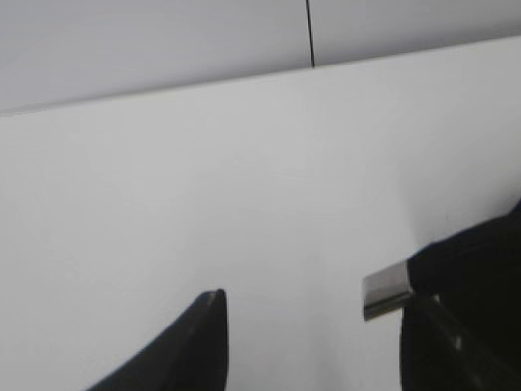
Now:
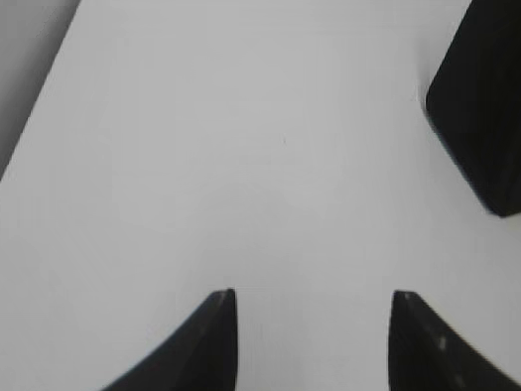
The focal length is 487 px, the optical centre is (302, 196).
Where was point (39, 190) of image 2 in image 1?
out of view
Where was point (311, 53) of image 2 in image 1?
[242, 165]
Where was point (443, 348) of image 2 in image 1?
on the gripper
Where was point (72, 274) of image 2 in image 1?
out of view
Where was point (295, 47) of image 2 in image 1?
[216, 155]
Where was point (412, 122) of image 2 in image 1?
hidden
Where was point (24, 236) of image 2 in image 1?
out of view
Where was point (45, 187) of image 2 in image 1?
out of view
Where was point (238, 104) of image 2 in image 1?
[125, 294]
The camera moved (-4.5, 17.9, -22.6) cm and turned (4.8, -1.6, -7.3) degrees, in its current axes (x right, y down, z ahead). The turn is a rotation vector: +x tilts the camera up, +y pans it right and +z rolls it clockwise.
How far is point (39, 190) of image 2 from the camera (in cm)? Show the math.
In image 1: out of view, so can't triangulate
Depth by eye: about 47.1 cm
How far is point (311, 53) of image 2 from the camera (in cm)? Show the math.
In image 1: (242, 165)
Lens distortion: small
With the camera's turn undone = (242, 165) rotated by (-4.8, 1.6, 7.3) degrees = (258, 199)
Disparity in y = 199 - 53 = 146 px
Pixels from centre = 199 - 196 = 3 px
Depth = (focal length * move down - pixels from centre * move ahead) / disparity = (487 * 17.9 - 3 * (-22.6)) / 146 = (8717.3 - (-67.8)) / 146 = 8785.1 / 146 = 60.2 cm
